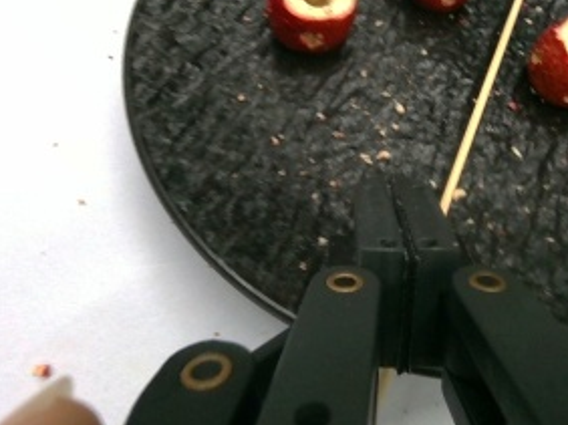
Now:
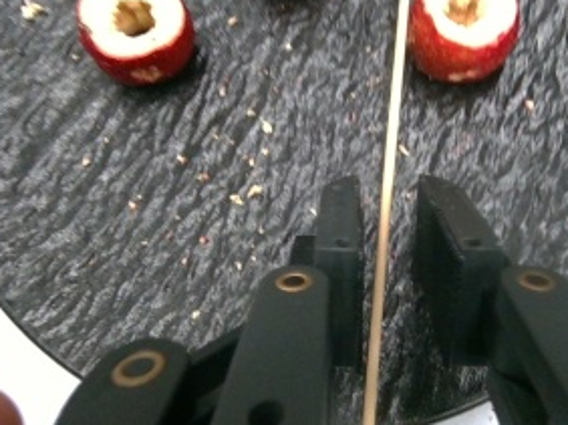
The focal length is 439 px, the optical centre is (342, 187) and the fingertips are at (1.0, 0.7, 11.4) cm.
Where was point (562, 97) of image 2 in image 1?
out of view
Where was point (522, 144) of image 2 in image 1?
out of view
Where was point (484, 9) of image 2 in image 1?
out of view
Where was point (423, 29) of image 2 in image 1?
[553, 51]
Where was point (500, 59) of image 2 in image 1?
out of view
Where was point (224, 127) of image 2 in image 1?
[361, 101]
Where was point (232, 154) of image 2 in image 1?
[366, 122]
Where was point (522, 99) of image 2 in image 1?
out of view
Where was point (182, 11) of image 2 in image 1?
out of view
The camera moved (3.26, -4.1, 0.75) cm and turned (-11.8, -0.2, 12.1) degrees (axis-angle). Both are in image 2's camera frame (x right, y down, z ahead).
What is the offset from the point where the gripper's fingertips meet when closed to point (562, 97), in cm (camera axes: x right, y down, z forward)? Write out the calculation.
In image 1: out of view, so can't triangulate
Estimated depth ≈ 12.7 cm
Right of the camera = (x − centre x) × depth ÷ focal length = (562 − 342) × 12.7 ÷ 439 = 6.4 cm
Down from the camera = (y − centre y) × depth ÷ focal length = (97 − 187) × 12.7 ÷ 439 = -2.6 cm
Offset = (right, down, depth) − fingertips = (6.4, -2.6, 12.7) − (1.0, 0.7, 11.4) = (5.4, -3.3, 1.3) cm
If I closed now, would that point be between the fingertips? no
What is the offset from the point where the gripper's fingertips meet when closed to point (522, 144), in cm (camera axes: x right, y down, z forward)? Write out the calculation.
In image 1: out of view, so can't triangulate
Estimated depth ≈ 12.6 cm
Right of the camera = (x − centre x) × depth ÷ focal length = (522 − 342) × 12.6 ÷ 439 = 5.2 cm
Down from the camera = (y − centre y) × depth ÷ focal length = (144 − 187) × 12.6 ÷ 439 = -1.2 cm
Offset = (right, down, depth) − fingertips = (5.2, -1.2, 12.6) − (1.0, 0.7, 11.4) = (4.2, -1.9, 1.2) cm
If I closed now, would that point be between the fingertips? no
